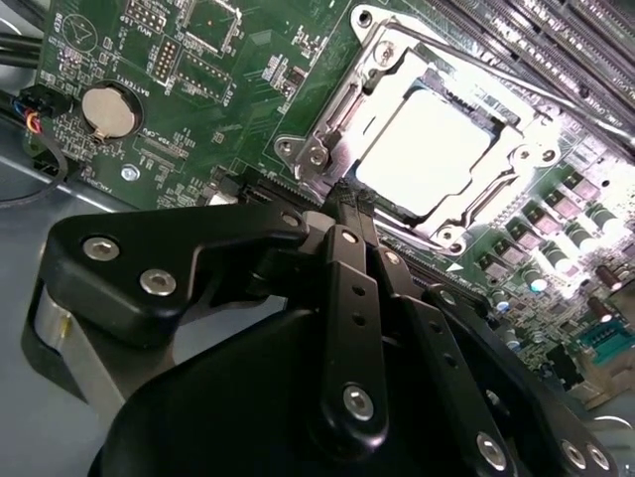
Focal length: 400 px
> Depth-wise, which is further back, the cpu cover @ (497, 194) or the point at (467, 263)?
point at (467, 263)
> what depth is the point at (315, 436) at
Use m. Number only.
0.061
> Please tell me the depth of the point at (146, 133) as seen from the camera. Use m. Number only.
0.162
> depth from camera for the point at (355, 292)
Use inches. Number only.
3.7
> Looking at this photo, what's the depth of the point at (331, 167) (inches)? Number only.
6.3
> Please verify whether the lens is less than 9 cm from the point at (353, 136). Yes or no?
No
